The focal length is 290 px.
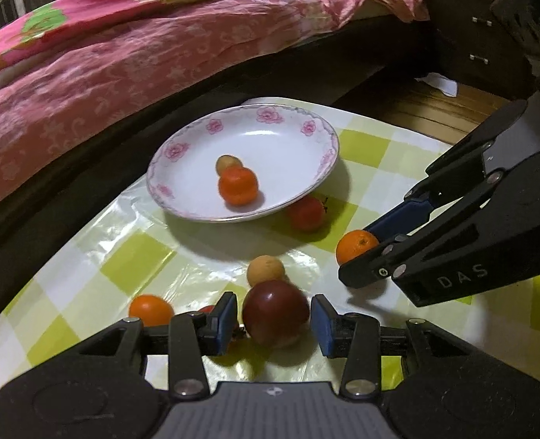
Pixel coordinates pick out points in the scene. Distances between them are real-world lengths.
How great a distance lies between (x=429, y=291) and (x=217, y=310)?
0.281 feet

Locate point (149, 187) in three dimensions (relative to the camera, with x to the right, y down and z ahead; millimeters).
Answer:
(-108, -30, 244)

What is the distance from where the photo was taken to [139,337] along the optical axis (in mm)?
82

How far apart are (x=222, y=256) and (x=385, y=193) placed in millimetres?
153

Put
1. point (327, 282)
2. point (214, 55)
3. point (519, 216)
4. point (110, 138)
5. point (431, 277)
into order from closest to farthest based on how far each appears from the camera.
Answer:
point (519, 216) → point (431, 277) → point (327, 282) → point (110, 138) → point (214, 55)

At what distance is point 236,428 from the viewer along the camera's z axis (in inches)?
1.82

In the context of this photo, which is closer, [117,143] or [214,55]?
[117,143]

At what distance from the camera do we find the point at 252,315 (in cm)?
15.1

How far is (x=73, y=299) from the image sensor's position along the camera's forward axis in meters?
0.206

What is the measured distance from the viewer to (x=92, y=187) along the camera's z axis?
0.870 ft

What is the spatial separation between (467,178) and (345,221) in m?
0.113

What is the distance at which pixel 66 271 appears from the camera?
0.224 metres

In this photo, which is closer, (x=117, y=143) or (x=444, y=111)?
(x=117, y=143)

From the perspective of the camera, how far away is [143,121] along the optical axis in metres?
0.297

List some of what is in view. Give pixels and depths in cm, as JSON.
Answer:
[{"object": "orange mandarin", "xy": [238, 186], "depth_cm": 23.7}, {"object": "small tan fruit", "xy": [228, 162], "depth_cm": 26.1}, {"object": "green-checked tablecloth", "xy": [134, 262], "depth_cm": 23.2}, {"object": "dark red plum", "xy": [274, 313], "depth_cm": 14.7}, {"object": "orange fruit", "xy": [151, 308], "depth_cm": 17.2}]

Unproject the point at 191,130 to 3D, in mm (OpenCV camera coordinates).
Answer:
(-89, -101, 313)

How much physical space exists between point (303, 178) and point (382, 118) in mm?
756

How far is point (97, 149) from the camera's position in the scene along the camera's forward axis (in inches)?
10.46
